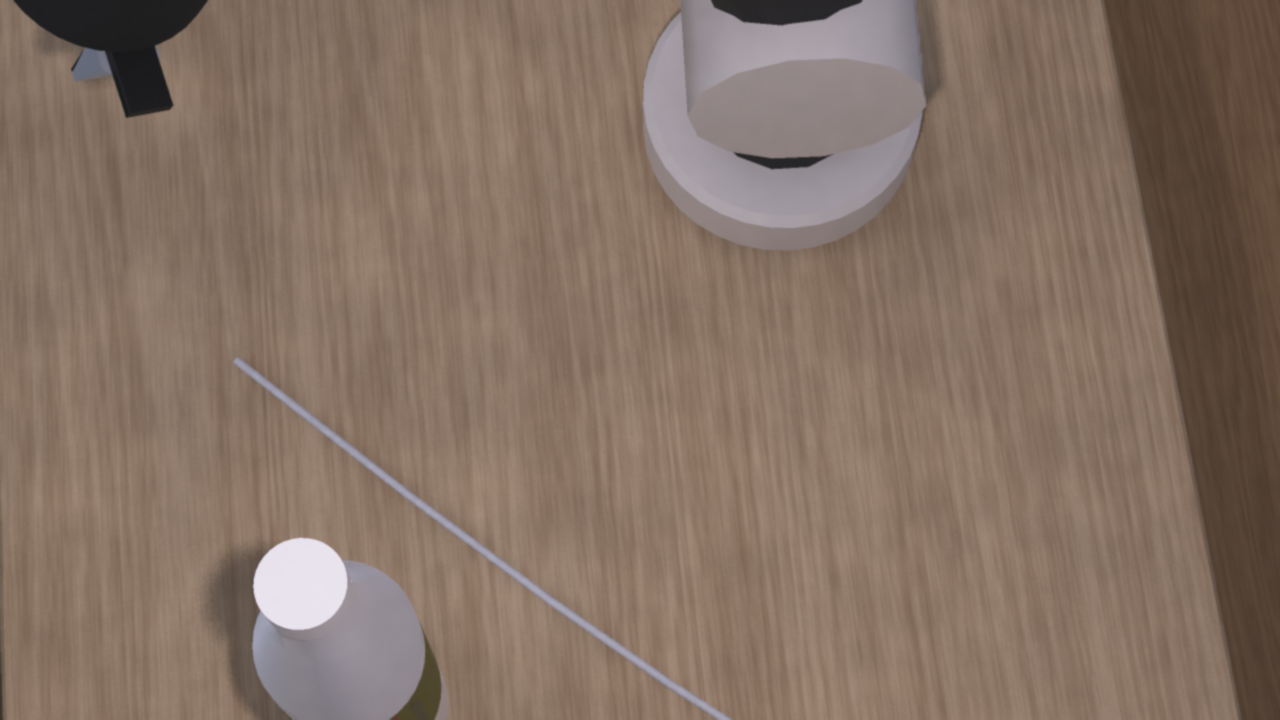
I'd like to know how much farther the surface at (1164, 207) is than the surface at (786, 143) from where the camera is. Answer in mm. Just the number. 832
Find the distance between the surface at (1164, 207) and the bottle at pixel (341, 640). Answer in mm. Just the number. 1136
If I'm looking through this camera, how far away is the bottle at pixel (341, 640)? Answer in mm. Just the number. 768
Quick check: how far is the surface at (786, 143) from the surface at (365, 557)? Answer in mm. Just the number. 250
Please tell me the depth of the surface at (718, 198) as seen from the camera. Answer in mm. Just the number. 993
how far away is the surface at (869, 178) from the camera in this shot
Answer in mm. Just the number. 996
